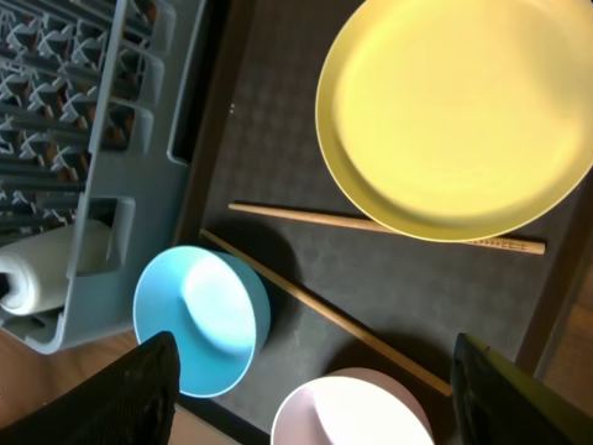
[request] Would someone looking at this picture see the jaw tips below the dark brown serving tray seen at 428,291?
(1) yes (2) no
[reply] (1) yes
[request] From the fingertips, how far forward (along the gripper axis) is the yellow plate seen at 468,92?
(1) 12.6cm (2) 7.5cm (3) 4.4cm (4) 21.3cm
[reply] (4) 21.3cm
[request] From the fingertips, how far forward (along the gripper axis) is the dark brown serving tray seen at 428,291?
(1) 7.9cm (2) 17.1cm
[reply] (2) 17.1cm
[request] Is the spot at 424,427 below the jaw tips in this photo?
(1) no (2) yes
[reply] (2) yes
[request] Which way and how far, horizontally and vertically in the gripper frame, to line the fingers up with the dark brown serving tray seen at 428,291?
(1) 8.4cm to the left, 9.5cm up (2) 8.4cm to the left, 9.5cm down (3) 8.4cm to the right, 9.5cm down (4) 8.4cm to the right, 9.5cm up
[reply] (3) 8.4cm to the right, 9.5cm down
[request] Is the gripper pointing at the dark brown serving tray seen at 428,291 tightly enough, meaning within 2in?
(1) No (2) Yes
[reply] (1) No
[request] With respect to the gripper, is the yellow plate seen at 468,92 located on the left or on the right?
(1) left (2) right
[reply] (2) right
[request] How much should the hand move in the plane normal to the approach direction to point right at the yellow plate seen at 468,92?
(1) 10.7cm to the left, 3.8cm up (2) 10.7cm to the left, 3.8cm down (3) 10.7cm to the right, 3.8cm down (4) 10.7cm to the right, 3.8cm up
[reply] (4) 10.7cm to the right, 3.8cm up
